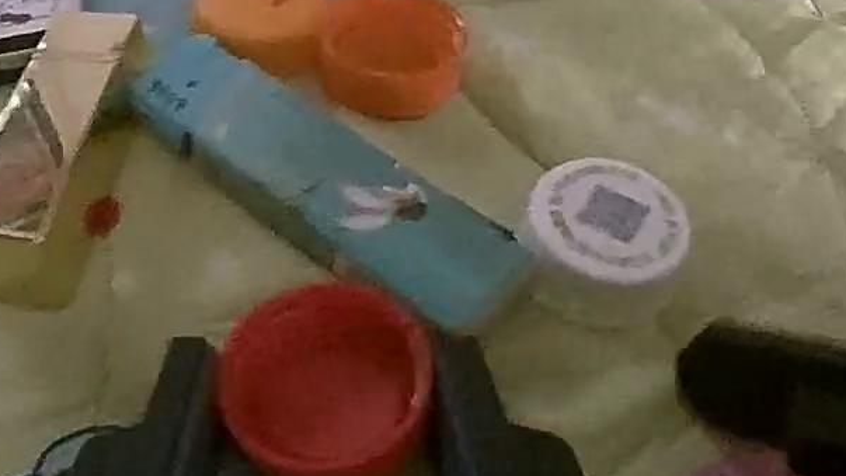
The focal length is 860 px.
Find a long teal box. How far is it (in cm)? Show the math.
Position in the image: (326, 190)
Edges: (287, 239), (358, 132)
Size in pixels = √((358 - 287)² + (239 - 132)²) = 128 px
True size ≈ 2.3 cm
Depth = focal length · true size / size in pixels = 860 · 2.3 / 128 = 15.5 cm
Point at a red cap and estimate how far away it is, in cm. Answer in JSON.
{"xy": [326, 405], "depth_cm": 11.7}
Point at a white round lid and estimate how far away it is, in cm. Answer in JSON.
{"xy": [606, 236], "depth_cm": 13.7}
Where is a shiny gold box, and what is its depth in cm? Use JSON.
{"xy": [45, 159], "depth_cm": 13.9}
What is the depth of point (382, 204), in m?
0.142
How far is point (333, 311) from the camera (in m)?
0.123
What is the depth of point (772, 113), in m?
0.179
